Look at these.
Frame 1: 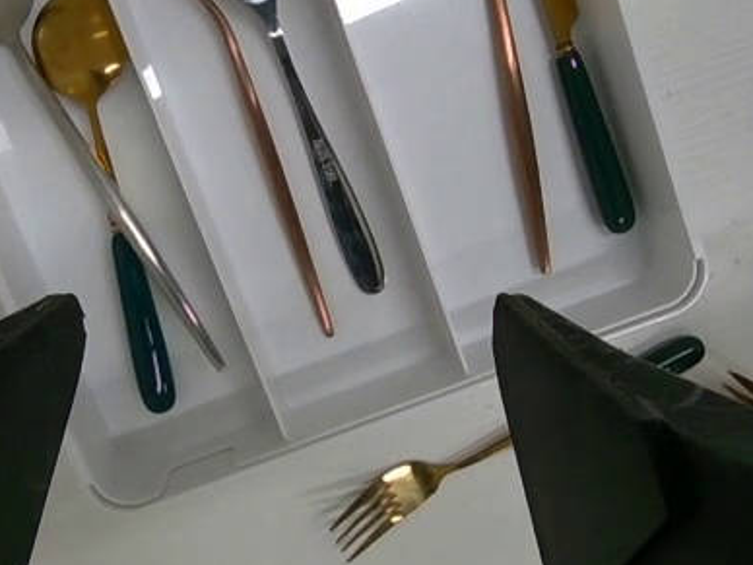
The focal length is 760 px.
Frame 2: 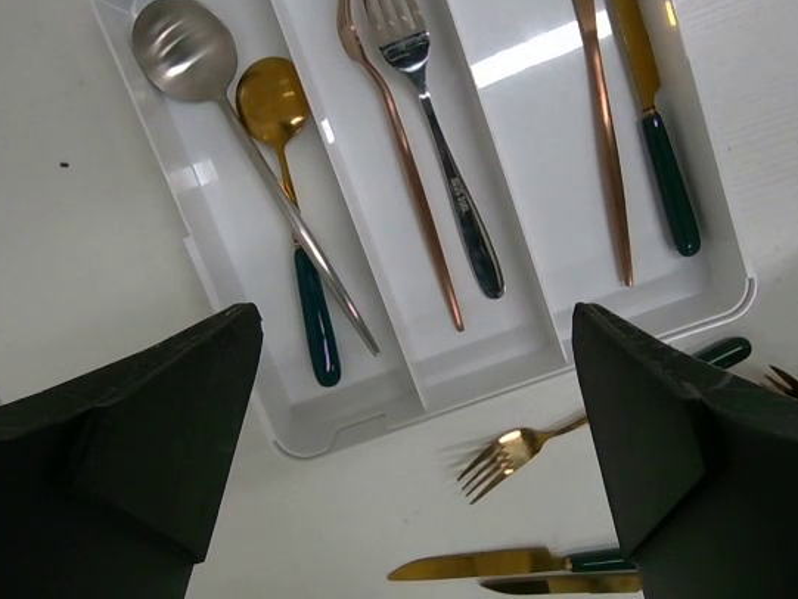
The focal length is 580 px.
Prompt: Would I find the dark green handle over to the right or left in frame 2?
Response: Right.

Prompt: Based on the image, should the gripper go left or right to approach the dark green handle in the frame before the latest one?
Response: Right.

